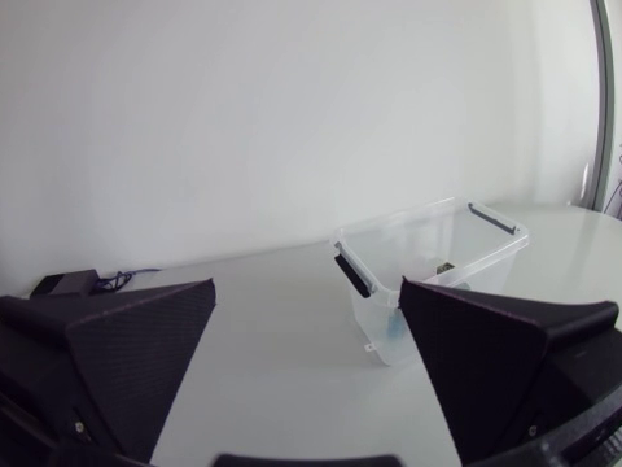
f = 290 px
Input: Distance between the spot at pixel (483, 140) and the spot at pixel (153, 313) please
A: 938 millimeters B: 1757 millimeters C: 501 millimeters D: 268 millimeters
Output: A
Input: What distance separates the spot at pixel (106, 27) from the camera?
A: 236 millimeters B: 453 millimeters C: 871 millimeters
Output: B
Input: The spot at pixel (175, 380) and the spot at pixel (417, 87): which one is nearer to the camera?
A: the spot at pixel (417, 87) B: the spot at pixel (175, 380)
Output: B
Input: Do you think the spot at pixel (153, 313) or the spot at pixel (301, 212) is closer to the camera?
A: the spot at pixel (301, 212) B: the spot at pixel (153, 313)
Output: B
